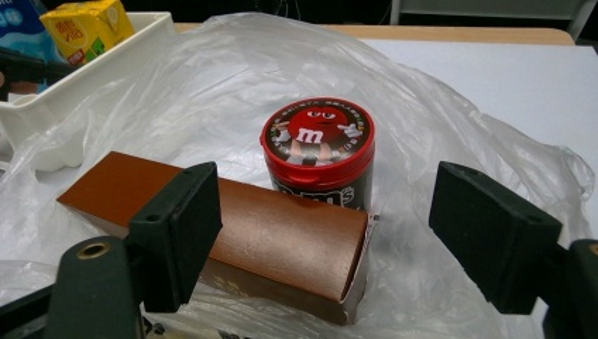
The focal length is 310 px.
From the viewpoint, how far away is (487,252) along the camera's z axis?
7.6 centimetres

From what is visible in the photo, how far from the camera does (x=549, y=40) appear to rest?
0.388m

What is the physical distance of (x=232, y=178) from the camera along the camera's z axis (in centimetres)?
25.7

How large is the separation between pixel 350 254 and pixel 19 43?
1.438ft

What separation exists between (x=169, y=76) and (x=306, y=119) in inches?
5.83

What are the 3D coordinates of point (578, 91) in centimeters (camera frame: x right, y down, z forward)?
(26.1, -7.3, 28.4)

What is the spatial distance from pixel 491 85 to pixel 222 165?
0.276 metres

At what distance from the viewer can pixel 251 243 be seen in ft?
0.487

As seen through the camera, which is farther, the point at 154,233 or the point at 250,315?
the point at 250,315

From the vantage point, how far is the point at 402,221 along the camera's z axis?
20.1cm

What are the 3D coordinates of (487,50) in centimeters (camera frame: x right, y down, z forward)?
(22.0, -13.9, 35.5)

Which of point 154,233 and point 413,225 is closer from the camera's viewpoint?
point 154,233

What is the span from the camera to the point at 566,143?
0.242 m

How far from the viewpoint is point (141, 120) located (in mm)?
257

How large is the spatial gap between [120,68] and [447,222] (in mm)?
322

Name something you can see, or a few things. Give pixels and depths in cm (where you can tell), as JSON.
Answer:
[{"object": "brown box", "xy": [232, 239], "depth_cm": 15.1}, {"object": "red-lidded candy tub", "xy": [316, 151], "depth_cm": 15.9}, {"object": "clear plastic bag", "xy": [210, 91]}]

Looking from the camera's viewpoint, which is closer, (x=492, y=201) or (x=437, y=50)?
(x=492, y=201)

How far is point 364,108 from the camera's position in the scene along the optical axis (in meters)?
0.230
